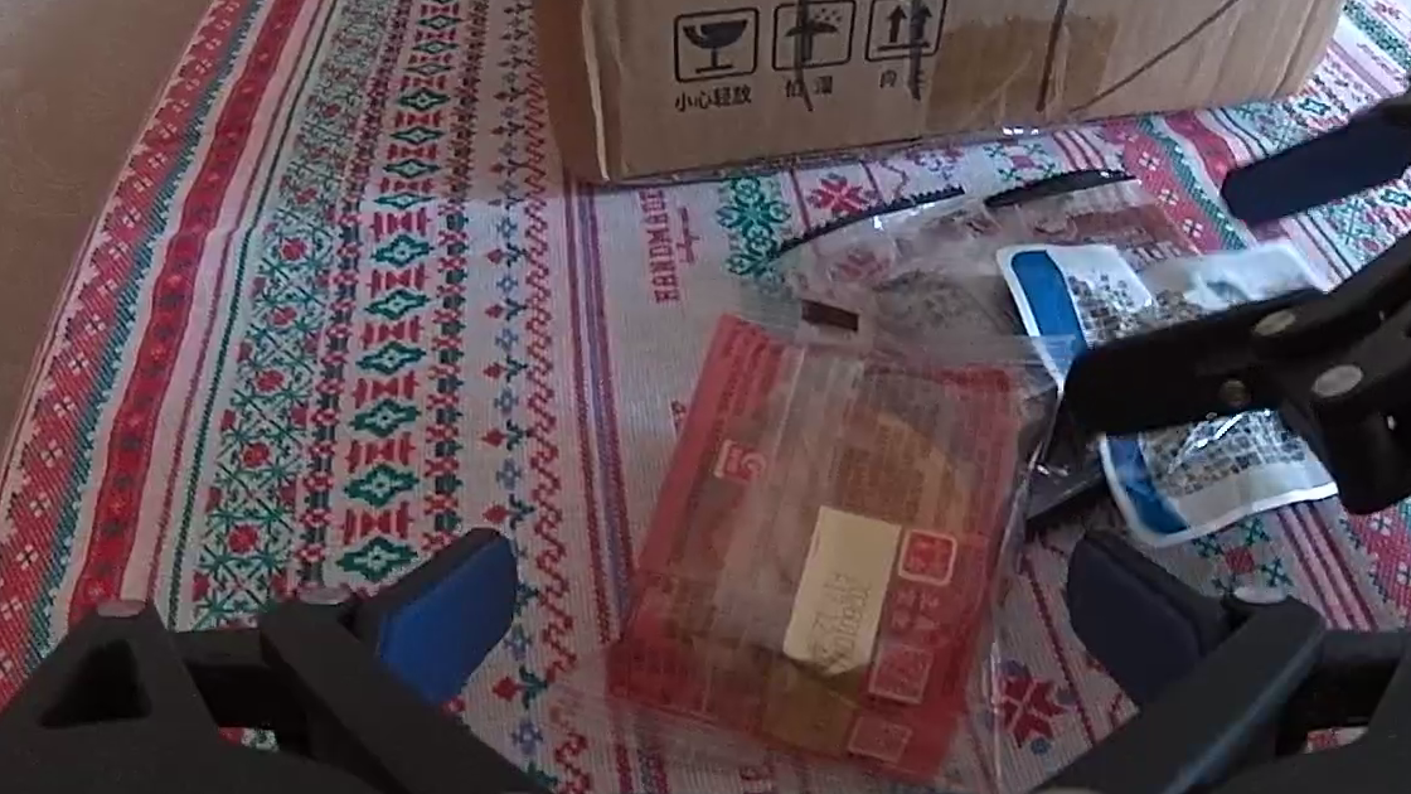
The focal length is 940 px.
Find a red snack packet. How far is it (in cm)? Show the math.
Pixel: (828, 533)
Endpoints: (658, 498), (997, 582)
Size in pixels = sqrt((997 - 658)^2 + (582 - 498)^2) = 349 px
True size: about 6.0 cm
Depth = focal length * true size / size in pixels = 940 * 6.0 / 349 = 16.2 cm
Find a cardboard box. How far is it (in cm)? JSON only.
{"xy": [842, 39], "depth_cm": 22.6}
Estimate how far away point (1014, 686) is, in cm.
16.0
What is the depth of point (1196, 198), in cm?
26.2
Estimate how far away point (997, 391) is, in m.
0.17
